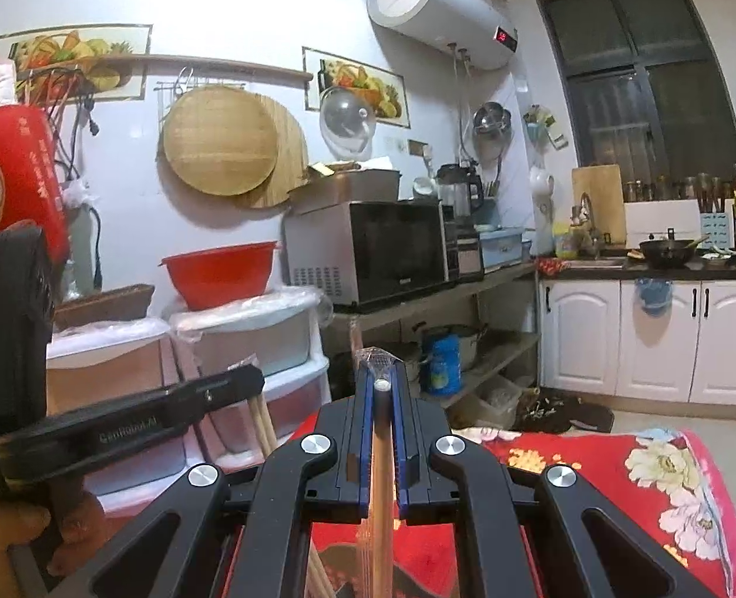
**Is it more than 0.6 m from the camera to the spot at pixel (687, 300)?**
yes

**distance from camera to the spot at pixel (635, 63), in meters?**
1.419 m

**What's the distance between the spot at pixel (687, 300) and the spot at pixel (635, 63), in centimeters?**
155.2 cm

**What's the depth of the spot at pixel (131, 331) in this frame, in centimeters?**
56.7 cm

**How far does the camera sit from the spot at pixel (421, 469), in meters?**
0.070 m

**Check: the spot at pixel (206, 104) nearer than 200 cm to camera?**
yes

